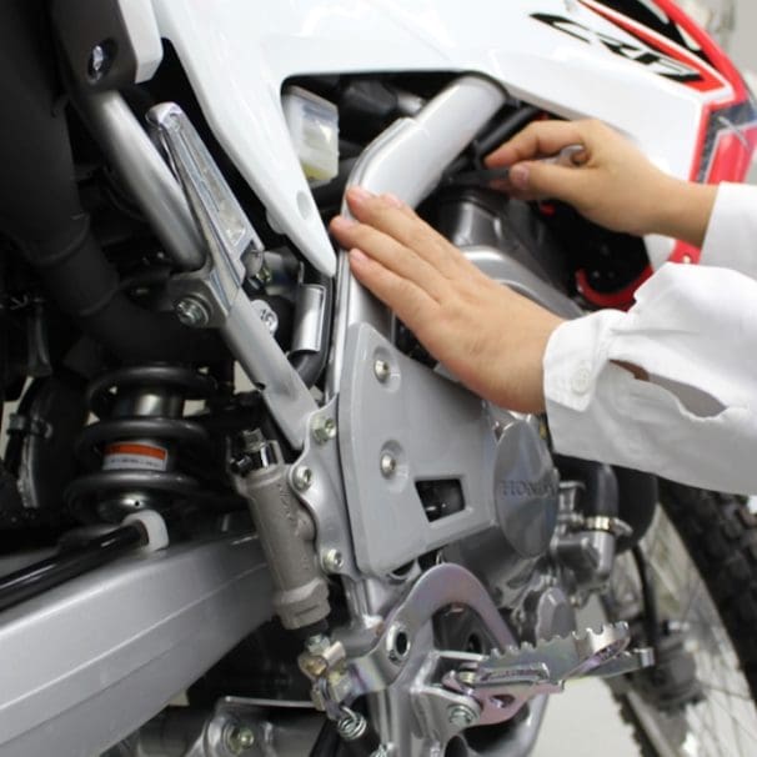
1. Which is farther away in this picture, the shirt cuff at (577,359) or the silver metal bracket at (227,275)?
shirt cuff
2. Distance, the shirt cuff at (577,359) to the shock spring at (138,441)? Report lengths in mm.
291
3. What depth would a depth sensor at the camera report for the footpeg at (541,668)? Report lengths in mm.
777
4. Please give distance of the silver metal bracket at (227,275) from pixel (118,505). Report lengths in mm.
168
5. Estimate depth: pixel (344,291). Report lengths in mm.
844
